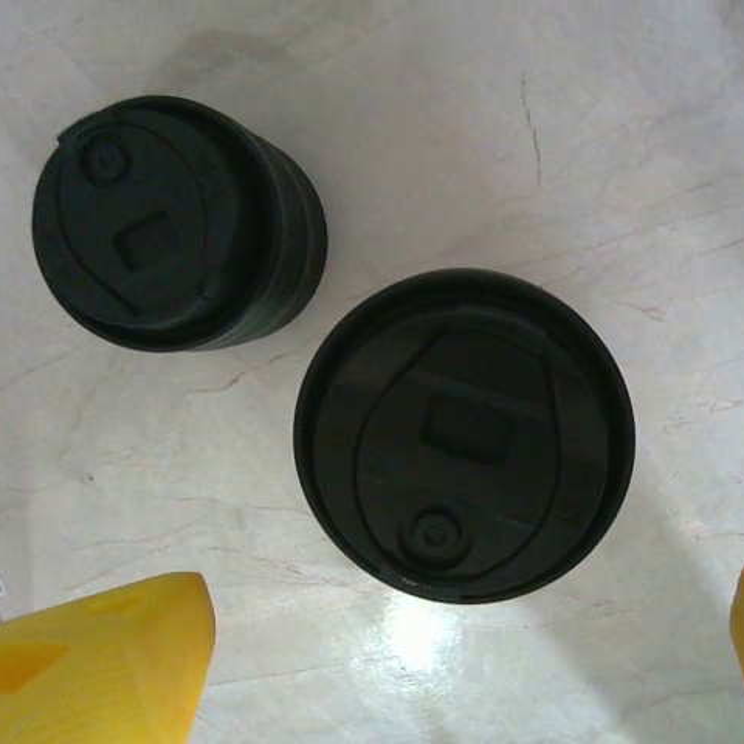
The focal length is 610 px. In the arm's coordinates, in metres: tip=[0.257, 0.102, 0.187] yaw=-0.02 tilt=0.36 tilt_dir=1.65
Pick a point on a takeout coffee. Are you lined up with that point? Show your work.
Takeout coffee: at (467, 434)
Where the gripper would land: (477, 498)
Offset right in the image ~ -0.002 m
Offset up in the image ~ 0.017 m
Image right, in the arm's axes = (cos(yaw), sin(yaw)) = (cos(-0.02), sin(-0.02)) = (1.000, -0.020)
Image up, in the arm's axes = (-sin(yaw), cos(yaw)) = (0.020, 1.000)
Move = offset right * image right + offset up * image up = -0.002 * (1.000, -0.020) + 0.017 * (0.020, 1.000) = (-0.002, 0.017) m
New position = tip + move = (0.257, 0.102) + (-0.002, 0.017) = (0.255, 0.119) m
Distance to move = sqrt((-0.002)**2 + 0.017**2) = 0.017 m
Lined up (within 0.02 m)? 0.017 < 0.02, so yes
